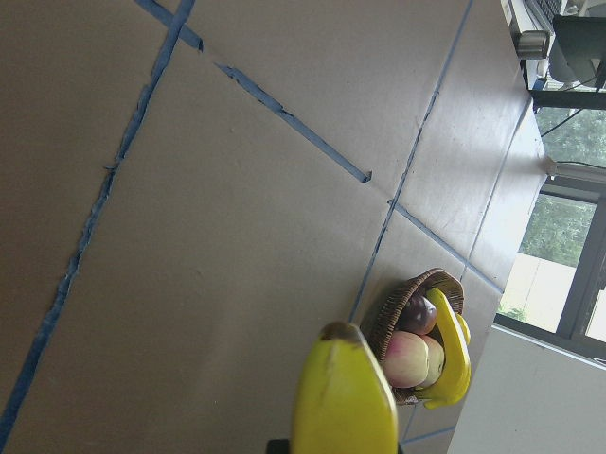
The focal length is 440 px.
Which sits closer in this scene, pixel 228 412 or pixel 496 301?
pixel 228 412

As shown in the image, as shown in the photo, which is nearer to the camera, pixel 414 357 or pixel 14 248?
pixel 14 248

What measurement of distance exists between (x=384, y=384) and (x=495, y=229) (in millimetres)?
853

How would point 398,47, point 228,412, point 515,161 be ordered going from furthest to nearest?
point 515,161 > point 398,47 > point 228,412

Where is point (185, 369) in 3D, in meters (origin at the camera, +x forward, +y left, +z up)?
(0.396, 0.106, -0.126)

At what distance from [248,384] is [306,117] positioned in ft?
0.936

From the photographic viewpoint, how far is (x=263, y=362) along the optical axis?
481mm

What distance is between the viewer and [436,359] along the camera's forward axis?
0.693m

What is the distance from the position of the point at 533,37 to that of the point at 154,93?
0.894 metres

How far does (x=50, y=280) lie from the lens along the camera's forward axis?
0.941 ft

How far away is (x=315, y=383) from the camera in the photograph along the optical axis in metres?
0.267

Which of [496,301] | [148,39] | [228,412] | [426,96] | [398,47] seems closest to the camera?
[148,39]

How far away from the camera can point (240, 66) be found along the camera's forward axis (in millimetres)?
360

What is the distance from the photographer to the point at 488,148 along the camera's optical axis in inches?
33.46

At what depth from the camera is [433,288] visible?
0.730 m

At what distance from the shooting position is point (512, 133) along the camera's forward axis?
3.102 ft

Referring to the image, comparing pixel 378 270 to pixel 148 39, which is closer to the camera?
pixel 148 39

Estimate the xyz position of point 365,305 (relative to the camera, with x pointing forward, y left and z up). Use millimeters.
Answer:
(629, -89, -109)

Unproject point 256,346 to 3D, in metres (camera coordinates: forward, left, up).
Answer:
(0.465, 0.050, -0.124)

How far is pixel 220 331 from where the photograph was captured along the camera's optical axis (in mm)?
419

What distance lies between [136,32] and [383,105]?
0.322m

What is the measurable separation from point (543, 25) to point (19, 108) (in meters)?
1.323

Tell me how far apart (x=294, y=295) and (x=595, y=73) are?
987 mm
